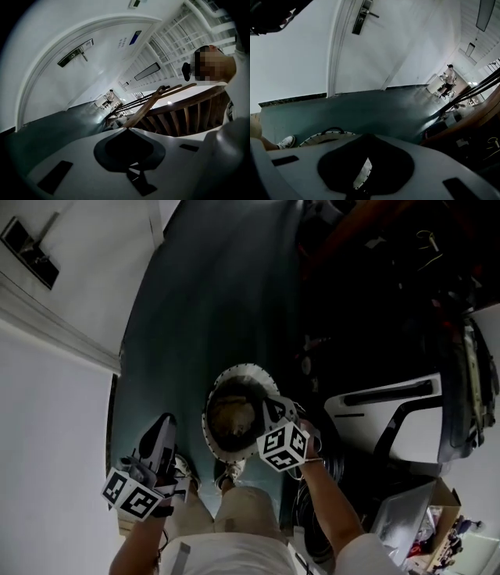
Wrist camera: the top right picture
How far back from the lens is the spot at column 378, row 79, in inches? From where the picture was taken, the spot at column 378, row 79 is about 51.7in away.
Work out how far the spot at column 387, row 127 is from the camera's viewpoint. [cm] From the lens, the spot at column 387, row 127 is about 112.4cm away.
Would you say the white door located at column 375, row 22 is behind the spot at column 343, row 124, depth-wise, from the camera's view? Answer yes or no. no
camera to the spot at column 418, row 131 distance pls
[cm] Along the camera's viewing axis, the spot at column 418, row 131 is 134.6cm out.
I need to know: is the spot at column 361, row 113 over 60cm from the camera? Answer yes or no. yes
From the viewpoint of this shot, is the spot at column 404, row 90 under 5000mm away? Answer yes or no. yes
